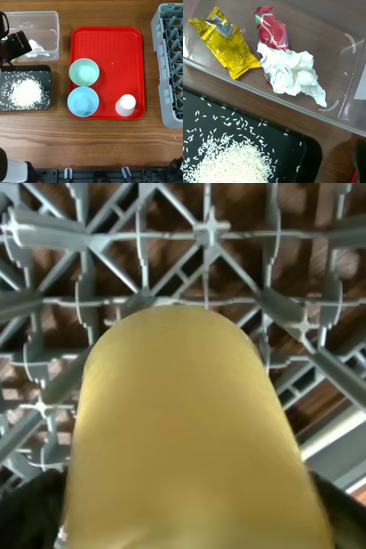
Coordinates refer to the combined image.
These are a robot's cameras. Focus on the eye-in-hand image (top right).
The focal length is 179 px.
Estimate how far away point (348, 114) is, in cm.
28.4
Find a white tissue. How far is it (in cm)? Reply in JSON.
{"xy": [290, 73], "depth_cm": 24.5}
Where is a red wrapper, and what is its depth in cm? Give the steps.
Location: (270, 26)
Edge pixels: (258, 31), (285, 25)
Size in pixels = sqrt((285 - 258)^2 + (31 - 25)^2) = 28 px
True size: about 4.0 cm
Distance = focal length * true size / size in pixels = 179 * 4.0 / 28 = 25.6 cm
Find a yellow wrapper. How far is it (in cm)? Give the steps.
Location: (225, 43)
Edge pixels: (208, 17), (247, 69)
Size in pixels = sqrt((247 - 208)^2 + (69 - 17)^2) = 65 px
True size: about 9.2 cm
Distance = focal length * true size / size in pixels = 179 * 9.2 / 65 = 25.3 cm
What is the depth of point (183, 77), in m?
0.279
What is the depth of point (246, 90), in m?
0.287
